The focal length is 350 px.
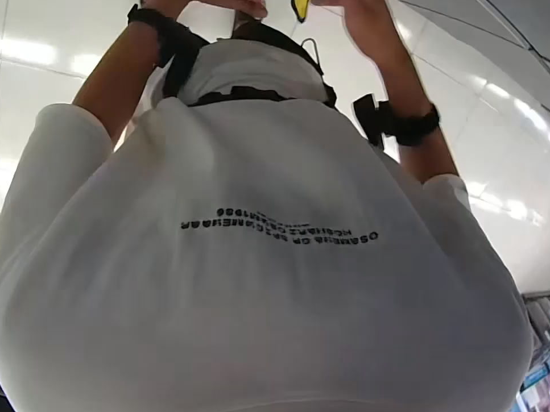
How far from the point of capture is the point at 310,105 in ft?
1.23

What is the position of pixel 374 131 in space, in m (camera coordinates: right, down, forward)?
(0.126, -0.089, 0.418)

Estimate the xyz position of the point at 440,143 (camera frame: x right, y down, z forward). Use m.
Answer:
(0.207, -0.069, 0.393)

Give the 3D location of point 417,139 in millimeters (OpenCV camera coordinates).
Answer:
(169, -71, 380)

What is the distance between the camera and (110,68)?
13.85 inches

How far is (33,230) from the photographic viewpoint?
20.4 centimetres

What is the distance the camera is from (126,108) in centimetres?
37.3

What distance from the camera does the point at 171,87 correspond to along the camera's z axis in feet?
1.34

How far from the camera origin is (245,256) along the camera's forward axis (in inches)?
8.34

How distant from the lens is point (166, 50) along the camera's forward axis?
445 millimetres

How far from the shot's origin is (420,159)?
392mm

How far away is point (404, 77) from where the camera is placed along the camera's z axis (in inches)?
13.39
